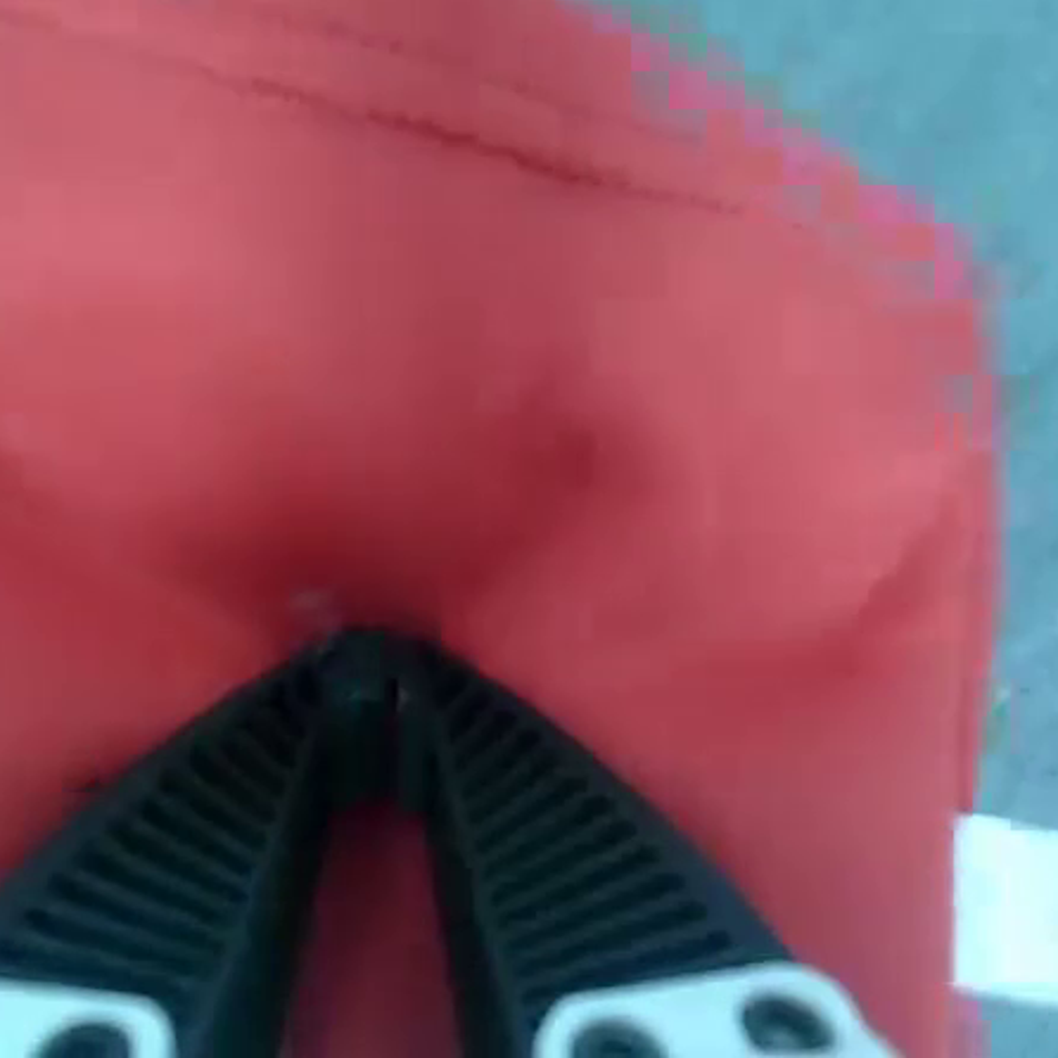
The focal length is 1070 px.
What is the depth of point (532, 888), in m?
0.090
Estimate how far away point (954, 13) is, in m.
0.251
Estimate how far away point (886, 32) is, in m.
0.245
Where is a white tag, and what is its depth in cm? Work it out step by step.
Location: (1040, 897)
Edge pixels: (1045, 1003), (1052, 830)
Size in the image = sqrt((1052 - 1045)^2 + (1003 - 830)^2) = 173 px
Actual size: about 3.4 cm
Depth = focal length * actual size / size in the image = 1070 * 3.4 / 173 = 21.0 cm
